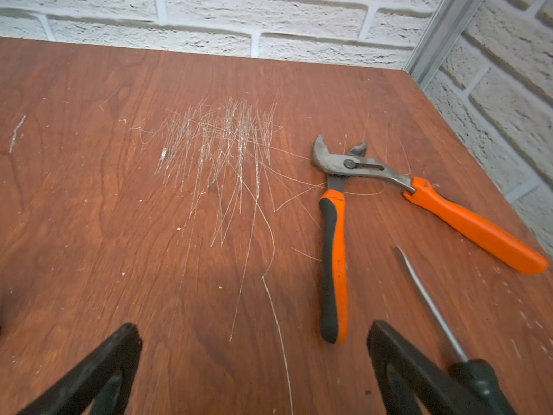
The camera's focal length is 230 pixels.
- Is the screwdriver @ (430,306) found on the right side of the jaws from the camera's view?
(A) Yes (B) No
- A
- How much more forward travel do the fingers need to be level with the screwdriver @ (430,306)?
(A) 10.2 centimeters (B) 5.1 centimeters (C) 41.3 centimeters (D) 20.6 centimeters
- B
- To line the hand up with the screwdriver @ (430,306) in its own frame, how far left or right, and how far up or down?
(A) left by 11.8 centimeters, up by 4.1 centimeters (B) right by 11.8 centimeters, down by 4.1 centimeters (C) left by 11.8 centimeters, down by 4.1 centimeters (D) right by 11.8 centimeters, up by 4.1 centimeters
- B
